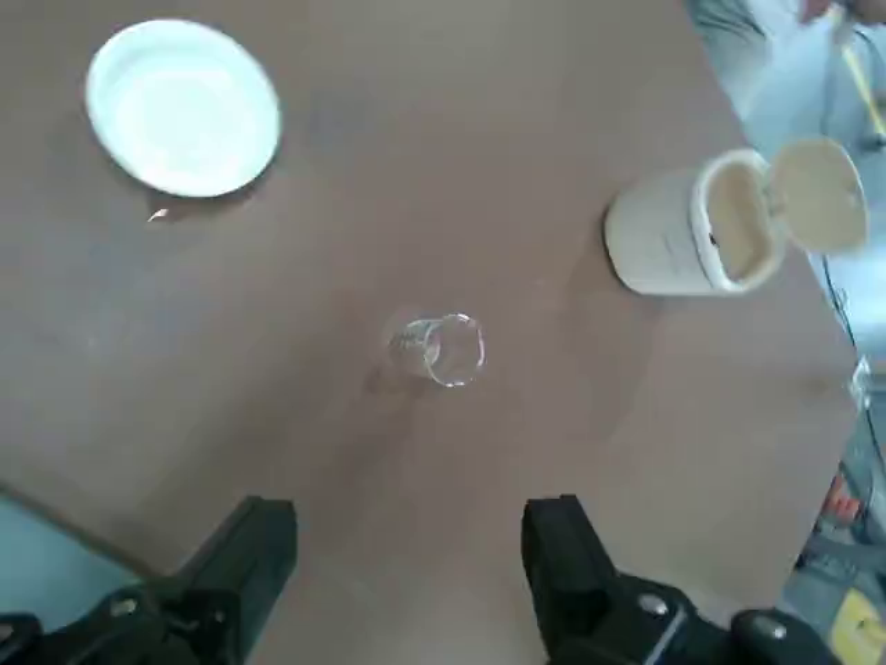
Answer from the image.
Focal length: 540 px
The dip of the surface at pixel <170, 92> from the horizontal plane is 9 degrees.
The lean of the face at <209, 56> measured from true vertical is 35 degrees.
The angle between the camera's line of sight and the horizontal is 62 degrees.
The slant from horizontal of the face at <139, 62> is 56 degrees.
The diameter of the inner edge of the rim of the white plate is 112 millimeters.
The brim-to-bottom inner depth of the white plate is 34 millimeters.
